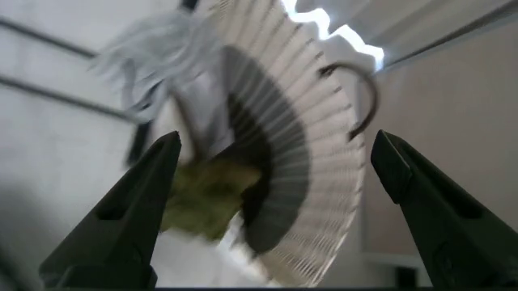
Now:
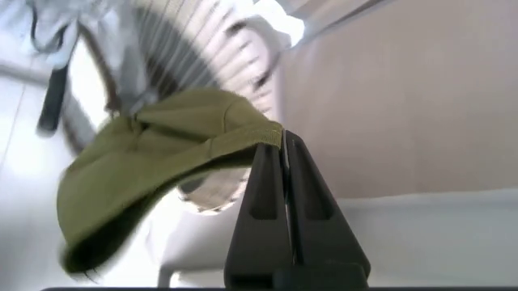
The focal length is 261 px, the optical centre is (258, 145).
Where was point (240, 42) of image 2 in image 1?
[334, 85]
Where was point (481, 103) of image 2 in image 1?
out of view
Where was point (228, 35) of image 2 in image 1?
[318, 75]
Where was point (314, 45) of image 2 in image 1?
[404, 71]
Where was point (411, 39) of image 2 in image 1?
out of view
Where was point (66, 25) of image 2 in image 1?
[156, 85]
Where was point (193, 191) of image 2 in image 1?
[267, 252]
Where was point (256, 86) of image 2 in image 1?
[351, 135]
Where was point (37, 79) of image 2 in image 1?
[128, 116]
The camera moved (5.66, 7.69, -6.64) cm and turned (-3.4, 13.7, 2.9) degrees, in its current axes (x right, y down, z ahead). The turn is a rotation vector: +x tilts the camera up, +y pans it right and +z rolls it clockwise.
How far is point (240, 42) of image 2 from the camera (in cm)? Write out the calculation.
In image 1: (334, 85)
Lens distortion: small
With the camera's turn undone = (334, 85) rotated by (3.4, -13.7, -2.9) degrees = (267, 69)
Shift in x = 267 - 240 = 27 px
Pixels from centre = 267 - 258 = 9 px
Depth = (focal length * move right - pixels from centre * move ahead) / shift = (261 * 5.66 - 9 * (-6.64)) / 27 = (1477.26 - (-59.76)) / 27 = 1537.02 / 27 = 56.9 cm
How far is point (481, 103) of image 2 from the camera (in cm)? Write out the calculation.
In image 1: out of view, so can't triangulate
Estimated depth ≈ 79.3 cm
